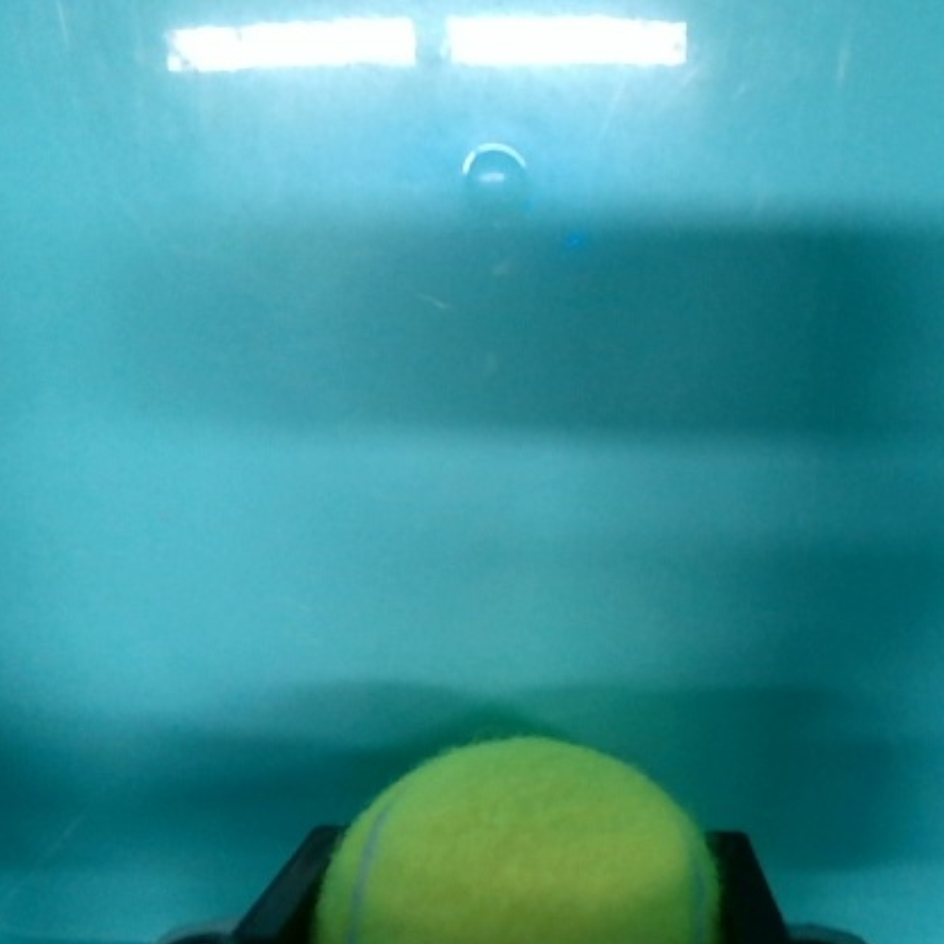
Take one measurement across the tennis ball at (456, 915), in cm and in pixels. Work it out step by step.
Actual span: about 5.8 cm
Edge pixels: (315, 915), (717, 915)
Span in the image = 717 - 315 = 402 px
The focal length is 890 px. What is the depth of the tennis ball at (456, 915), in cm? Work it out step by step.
Depth = focal length * actual span / span in the image = 890 * 5.8 / 402 = 12.8 cm
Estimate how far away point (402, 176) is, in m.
0.129
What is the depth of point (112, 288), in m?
0.135
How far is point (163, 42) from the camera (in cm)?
12.2
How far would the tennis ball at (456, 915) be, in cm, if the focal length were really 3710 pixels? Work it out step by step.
Depth = focal length * actual span / span in the image = 3710 * 5.8 / 402 = 53.5 cm
